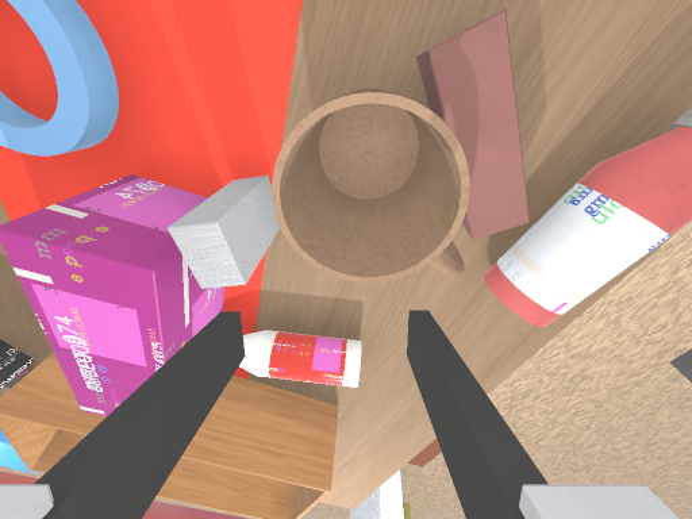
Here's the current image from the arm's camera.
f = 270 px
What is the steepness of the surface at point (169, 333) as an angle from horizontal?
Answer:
90 degrees
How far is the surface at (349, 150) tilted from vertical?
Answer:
90 degrees
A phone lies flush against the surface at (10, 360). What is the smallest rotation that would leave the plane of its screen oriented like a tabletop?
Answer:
90 degrees
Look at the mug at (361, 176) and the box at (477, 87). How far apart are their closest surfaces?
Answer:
0.8 centimetres
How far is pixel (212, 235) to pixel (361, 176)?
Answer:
11.0 centimetres
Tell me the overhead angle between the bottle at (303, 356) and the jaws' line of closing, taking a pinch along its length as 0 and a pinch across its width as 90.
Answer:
6 degrees
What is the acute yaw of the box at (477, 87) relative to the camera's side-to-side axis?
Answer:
65 degrees
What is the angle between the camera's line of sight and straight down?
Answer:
33 degrees
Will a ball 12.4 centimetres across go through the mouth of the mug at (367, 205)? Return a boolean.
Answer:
false
